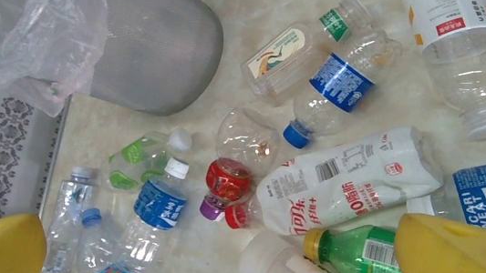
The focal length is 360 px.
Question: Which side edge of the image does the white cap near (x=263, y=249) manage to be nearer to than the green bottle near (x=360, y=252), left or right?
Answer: Left.

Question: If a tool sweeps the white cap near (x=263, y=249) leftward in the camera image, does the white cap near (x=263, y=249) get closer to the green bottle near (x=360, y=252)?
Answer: No.

